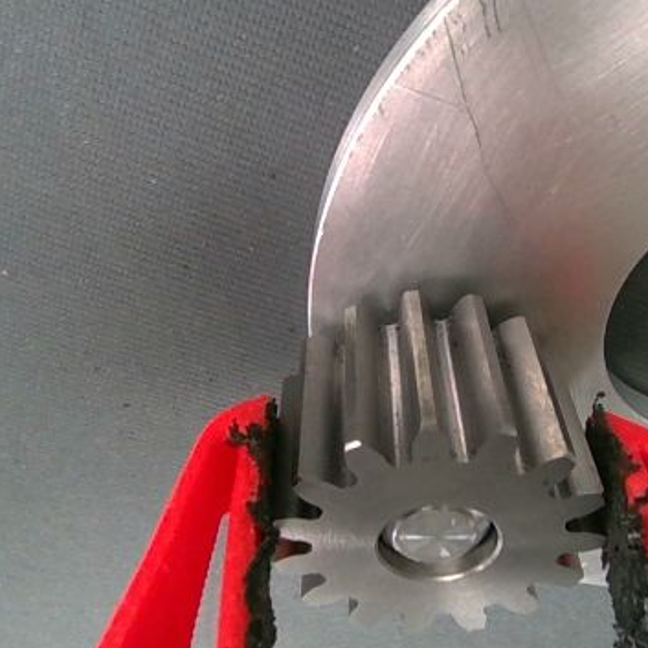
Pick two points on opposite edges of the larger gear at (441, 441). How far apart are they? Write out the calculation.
Physical span: about 4.0 cm
Endpoints: (439, 613), (444, 319)
Span in the image = sqrt((444 - 439)^2 + (613 - 319)^2) = 294 px
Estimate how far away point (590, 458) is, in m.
0.087
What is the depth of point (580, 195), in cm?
9.4
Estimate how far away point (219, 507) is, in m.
0.082
